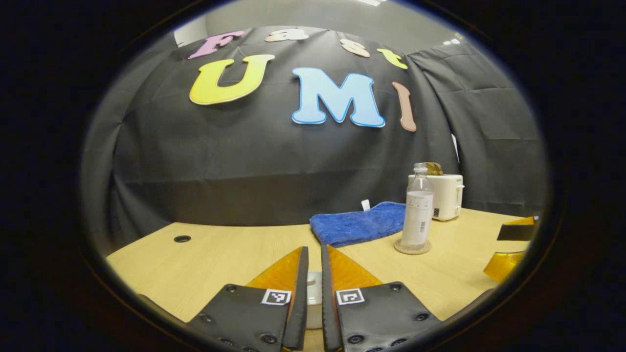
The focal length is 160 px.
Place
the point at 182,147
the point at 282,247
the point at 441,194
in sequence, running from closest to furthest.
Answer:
the point at 282,247, the point at 441,194, the point at 182,147

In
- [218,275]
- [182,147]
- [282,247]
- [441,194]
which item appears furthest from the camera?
[182,147]

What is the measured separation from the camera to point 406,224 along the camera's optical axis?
0.266m

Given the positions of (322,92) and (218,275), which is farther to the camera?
(322,92)

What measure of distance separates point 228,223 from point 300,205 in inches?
10.64

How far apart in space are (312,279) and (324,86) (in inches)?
26.13

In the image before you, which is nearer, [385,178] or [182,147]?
[182,147]

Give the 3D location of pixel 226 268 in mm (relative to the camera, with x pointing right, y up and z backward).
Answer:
(-169, -197, -224)

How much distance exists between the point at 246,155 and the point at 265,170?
87 mm

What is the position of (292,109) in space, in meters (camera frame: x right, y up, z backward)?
(-0.073, 0.284, -0.501)

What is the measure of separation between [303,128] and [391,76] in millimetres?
620

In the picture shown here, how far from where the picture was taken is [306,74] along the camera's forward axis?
0.513 metres

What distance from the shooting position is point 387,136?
22.28 inches

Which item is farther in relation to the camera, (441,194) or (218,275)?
(441,194)

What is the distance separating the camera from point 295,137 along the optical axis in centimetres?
50.4

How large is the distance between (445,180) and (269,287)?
1.742 feet

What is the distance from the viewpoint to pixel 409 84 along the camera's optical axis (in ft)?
1.949

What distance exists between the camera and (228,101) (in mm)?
445

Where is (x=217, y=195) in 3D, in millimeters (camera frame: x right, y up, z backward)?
(-320, -62, -452)

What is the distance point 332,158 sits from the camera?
0.530 metres

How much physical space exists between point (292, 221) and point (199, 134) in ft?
1.590

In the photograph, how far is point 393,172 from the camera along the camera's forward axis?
578mm

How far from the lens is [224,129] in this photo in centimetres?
45.1
